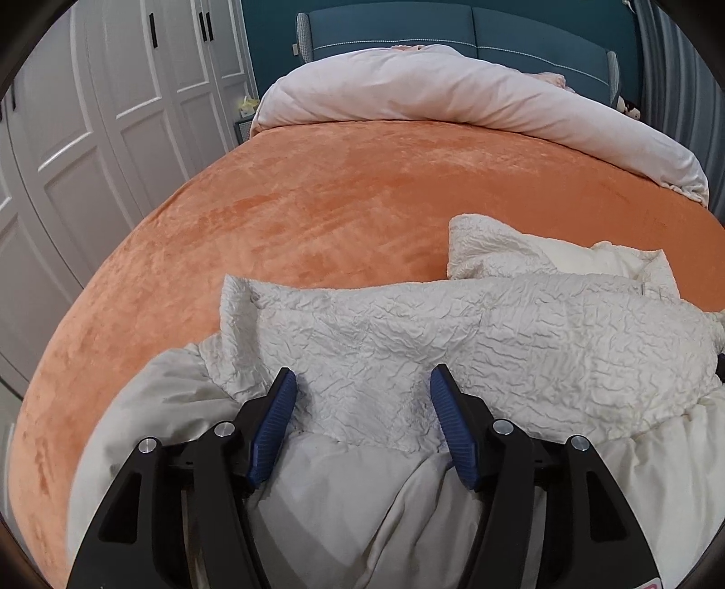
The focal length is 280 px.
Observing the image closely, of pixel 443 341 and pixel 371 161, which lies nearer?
pixel 443 341

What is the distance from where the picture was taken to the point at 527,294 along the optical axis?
11.6 centimetres

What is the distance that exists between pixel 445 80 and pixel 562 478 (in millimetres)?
774

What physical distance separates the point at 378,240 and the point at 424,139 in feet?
1.19

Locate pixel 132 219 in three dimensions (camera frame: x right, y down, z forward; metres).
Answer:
(-0.929, -0.343, 0.797)

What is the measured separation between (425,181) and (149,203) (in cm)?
115.4

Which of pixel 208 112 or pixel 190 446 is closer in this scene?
pixel 190 446

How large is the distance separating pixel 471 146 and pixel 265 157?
0.41 meters

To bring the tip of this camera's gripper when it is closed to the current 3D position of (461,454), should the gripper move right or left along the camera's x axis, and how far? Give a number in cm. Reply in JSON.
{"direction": "right", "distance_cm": 2.9}

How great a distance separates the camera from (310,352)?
130 mm

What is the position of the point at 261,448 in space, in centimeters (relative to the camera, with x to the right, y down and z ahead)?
(-3.0, 4.2, 7.1)

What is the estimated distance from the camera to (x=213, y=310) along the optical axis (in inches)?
8.05

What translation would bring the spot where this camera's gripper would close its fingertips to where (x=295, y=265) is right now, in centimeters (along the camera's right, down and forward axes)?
(-5.9, -6.8, 10.4)

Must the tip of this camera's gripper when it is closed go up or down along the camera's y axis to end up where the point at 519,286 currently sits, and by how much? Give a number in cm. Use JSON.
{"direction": "up", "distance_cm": 4.4}

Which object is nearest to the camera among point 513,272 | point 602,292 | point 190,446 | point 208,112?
point 190,446

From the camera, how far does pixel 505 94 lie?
480 mm

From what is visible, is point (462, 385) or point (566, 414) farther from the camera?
point (462, 385)

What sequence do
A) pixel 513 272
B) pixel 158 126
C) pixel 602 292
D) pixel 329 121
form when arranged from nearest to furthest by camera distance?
pixel 602 292
pixel 513 272
pixel 329 121
pixel 158 126

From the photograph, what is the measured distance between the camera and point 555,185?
324 mm

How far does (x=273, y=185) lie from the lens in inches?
14.52

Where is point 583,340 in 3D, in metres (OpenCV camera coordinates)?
(0.093, 0.015, 0.091)

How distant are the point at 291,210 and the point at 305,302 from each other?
203 mm

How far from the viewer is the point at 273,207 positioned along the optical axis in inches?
12.33

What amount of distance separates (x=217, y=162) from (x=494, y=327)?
2.156 feet

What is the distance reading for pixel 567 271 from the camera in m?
0.15

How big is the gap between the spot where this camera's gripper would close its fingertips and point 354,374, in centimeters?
1.0

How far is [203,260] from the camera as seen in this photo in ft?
0.83
